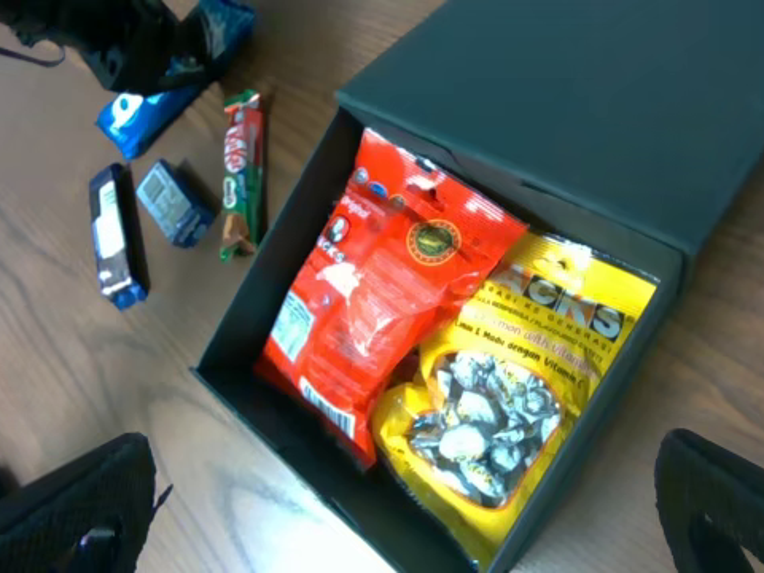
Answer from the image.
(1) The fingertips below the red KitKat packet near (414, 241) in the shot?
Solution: Yes.
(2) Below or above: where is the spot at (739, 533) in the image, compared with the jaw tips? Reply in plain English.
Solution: The spot at (739, 533) appears below the jaw tips in the image.
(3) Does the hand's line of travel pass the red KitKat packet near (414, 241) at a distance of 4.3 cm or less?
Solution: Yes.
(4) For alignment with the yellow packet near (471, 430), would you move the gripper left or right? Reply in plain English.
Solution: Pretty sure it's right.
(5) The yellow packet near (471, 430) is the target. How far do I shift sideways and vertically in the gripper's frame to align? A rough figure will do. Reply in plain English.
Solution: The gripper should go 4 cm right and 10 cm down.
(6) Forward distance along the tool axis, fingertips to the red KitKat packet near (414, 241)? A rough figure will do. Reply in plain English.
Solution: It's 19 cm.
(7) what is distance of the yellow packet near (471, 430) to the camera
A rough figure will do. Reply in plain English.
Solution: Around 26 cm.
